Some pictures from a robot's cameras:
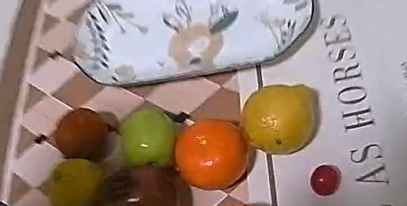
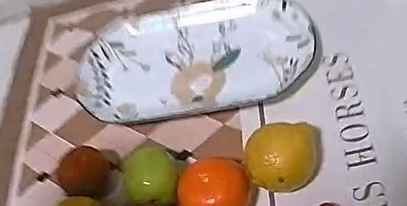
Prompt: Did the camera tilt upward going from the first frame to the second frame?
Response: Yes.

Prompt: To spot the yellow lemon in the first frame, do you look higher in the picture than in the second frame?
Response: Yes.

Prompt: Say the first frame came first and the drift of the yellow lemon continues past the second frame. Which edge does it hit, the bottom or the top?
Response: The bottom.

